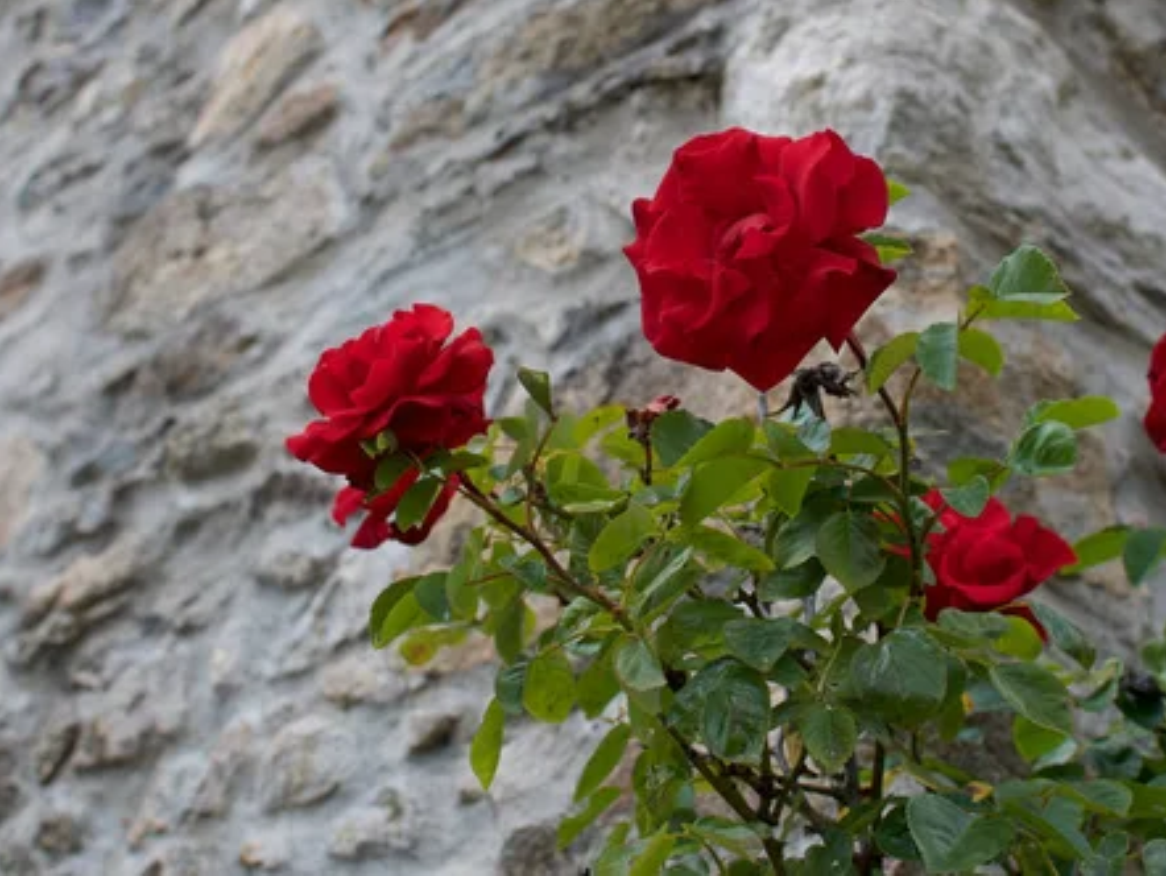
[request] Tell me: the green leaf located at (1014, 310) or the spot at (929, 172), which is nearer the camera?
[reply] the green leaf located at (1014, 310)
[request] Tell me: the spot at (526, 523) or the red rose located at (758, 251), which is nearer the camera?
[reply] the red rose located at (758, 251)
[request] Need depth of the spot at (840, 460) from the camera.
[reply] 0.98 m
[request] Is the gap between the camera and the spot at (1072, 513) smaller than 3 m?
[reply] yes
